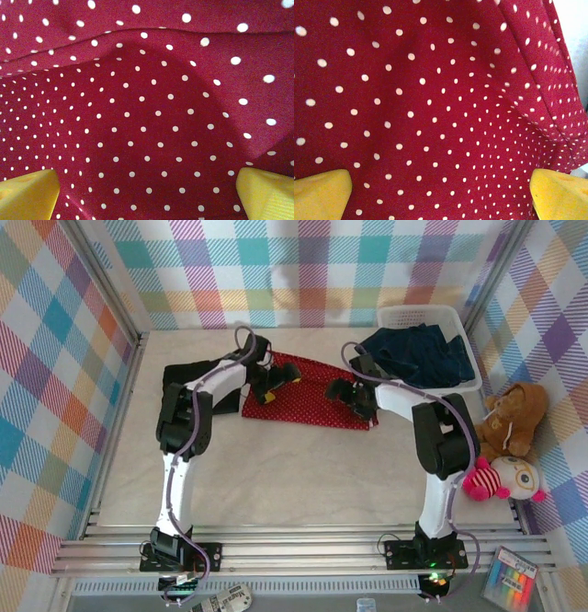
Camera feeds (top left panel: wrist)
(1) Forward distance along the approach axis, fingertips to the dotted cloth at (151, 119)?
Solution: Close to 2.9 centimetres.
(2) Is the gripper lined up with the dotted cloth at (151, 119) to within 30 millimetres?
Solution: Yes.
